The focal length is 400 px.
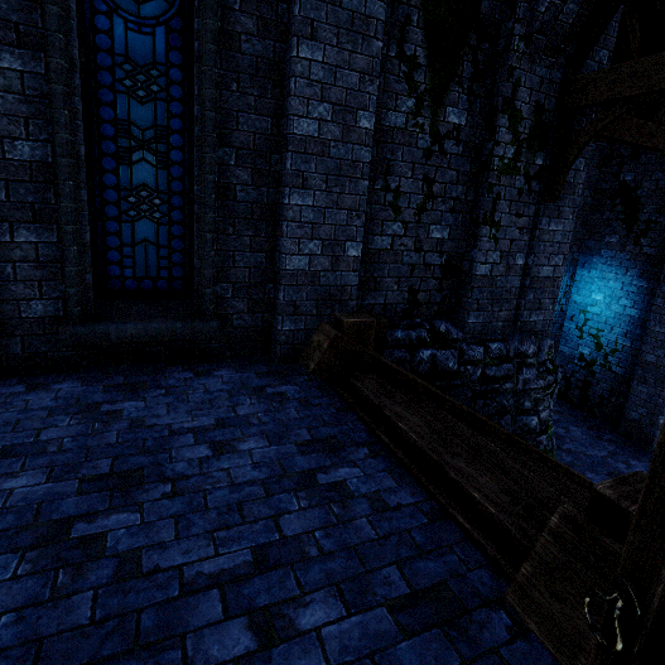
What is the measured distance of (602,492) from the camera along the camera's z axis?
1.82 m

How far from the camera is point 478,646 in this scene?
195 cm

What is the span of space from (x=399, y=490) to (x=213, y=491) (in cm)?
129

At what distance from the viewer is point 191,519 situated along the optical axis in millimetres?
2552

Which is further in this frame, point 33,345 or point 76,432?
point 33,345

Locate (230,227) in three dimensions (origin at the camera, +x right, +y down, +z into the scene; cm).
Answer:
(-117, -121, 460)

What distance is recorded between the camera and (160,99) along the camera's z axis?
14.2 ft

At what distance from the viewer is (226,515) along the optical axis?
2.60 metres

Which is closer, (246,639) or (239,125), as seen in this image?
(246,639)

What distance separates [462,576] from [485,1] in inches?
249

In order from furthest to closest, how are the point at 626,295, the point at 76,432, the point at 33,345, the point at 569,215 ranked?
the point at 626,295
the point at 569,215
the point at 33,345
the point at 76,432

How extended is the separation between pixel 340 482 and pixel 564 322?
36.5ft

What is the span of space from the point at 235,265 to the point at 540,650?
4187 mm

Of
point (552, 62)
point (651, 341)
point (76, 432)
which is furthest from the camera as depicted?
point (651, 341)

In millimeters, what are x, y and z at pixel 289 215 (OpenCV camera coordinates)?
(-484, -1344, 4529)

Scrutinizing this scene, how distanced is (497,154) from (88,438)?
5720mm

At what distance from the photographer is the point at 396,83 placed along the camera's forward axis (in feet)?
15.8

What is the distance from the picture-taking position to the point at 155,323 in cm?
434

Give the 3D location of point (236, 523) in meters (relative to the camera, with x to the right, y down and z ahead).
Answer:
(-0.58, 1.15, 2.55)

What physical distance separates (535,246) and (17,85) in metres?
6.59

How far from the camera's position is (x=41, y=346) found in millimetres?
4249

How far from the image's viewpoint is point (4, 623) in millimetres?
1901

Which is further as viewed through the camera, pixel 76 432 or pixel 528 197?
pixel 528 197
